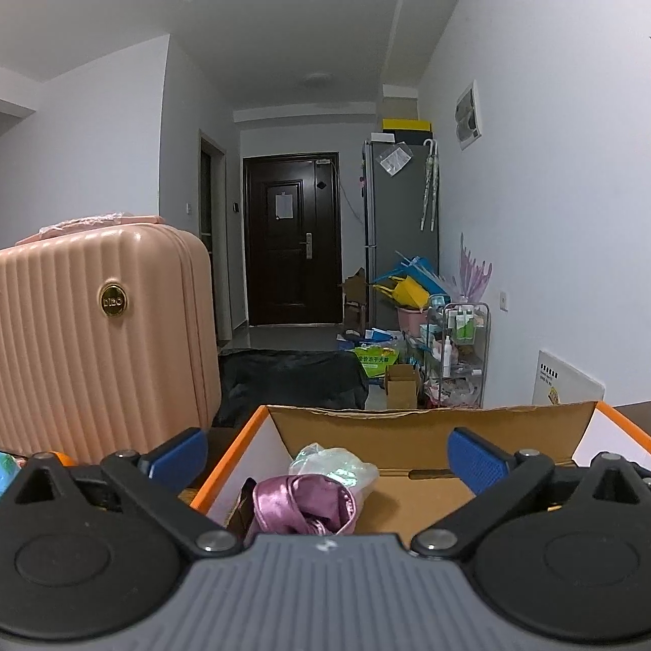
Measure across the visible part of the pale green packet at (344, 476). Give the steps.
Real size ≈ 6.1 cm
Opposite edges: (300, 451), (371, 492)
Apparent size = √((371 - 300)² + (492 - 451)²) = 82 px
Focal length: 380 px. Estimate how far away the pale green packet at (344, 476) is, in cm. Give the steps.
Distance from the camera = focal length · real size / apparent size = 380 · 6.1 / 82 = 28.3 cm
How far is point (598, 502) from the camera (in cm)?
6.0
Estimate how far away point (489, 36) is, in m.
1.294
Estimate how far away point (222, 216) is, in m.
3.716
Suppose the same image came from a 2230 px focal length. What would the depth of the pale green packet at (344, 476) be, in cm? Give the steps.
Distance from the camera = focal length · real size / apparent size = 2230 · 6.1 / 82 = 165.9 cm
